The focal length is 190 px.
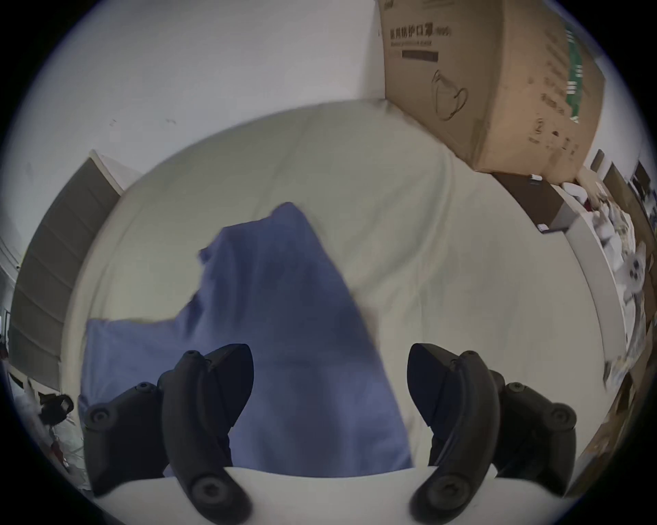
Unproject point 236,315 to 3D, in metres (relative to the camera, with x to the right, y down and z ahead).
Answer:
(-0.097, 0.056, 0.187)

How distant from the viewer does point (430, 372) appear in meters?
0.075

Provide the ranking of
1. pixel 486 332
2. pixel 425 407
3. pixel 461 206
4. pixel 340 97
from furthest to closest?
pixel 340 97 > pixel 461 206 > pixel 486 332 > pixel 425 407

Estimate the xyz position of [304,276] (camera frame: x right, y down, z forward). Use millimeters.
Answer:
(-25, 14, 201)

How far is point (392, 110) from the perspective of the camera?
1.567 ft

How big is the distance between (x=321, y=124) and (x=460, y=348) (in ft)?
1.824

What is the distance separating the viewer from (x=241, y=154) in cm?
40.4

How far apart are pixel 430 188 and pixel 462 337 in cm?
21.3

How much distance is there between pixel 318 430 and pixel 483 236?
285 mm

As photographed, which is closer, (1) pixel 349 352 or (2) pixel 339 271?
(1) pixel 349 352

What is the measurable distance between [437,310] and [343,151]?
322mm

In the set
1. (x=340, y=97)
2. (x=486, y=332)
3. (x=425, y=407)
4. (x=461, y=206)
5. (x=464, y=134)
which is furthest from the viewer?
(x=340, y=97)

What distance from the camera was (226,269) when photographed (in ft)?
0.720

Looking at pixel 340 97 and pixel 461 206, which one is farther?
pixel 340 97

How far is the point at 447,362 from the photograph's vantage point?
6.7cm

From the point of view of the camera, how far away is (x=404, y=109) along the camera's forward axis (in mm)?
472

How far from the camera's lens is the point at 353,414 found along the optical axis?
128mm

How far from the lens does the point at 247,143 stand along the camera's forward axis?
0.443 metres

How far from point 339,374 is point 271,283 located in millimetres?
114

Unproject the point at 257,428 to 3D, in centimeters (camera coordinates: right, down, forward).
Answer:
(-6.4, 14.9, 12.6)

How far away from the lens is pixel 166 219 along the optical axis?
313mm

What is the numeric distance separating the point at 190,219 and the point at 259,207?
148 millimetres

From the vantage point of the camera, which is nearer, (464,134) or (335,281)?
(335,281)
